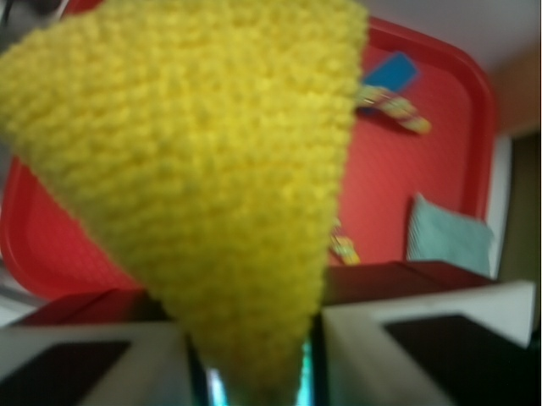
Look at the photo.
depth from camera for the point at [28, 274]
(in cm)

about 22.2 centimeters

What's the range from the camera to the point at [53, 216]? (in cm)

about 24.2 centimeters

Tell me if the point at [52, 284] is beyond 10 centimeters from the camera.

yes

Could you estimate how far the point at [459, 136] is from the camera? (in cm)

about 27.6 centimeters

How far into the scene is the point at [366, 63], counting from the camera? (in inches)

about 11.0 inches

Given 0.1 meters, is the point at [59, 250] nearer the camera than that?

no

